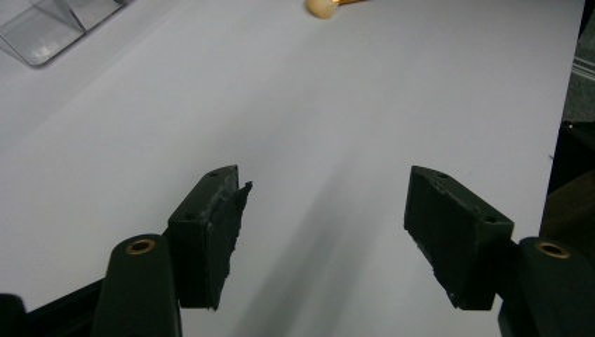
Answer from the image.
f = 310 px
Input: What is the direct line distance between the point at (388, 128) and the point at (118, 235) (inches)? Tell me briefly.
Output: Looks like 6.8 inches.
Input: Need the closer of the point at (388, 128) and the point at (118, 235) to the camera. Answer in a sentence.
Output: Pretty sure it's the point at (118, 235).
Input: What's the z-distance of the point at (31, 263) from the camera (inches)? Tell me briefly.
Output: Somewhere near 6.2 inches.
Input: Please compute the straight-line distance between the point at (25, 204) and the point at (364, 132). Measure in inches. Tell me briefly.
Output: 8.0 inches
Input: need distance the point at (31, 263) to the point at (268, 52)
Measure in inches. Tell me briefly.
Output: About 7.5 inches.
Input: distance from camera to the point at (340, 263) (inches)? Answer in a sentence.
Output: The depth is 6.4 inches.
